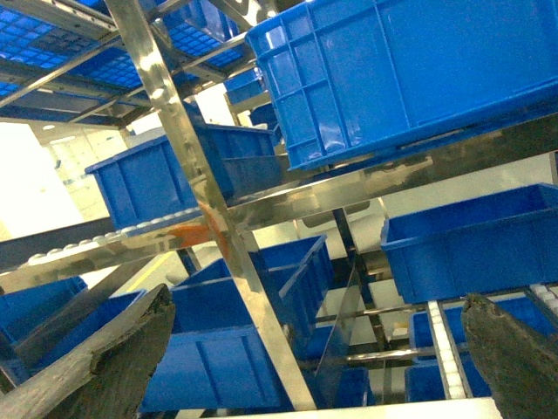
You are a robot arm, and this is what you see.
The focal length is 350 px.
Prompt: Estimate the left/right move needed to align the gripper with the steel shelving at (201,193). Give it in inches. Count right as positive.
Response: -4.6

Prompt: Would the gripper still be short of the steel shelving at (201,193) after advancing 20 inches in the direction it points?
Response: Nope.

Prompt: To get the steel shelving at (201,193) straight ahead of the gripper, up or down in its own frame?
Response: down

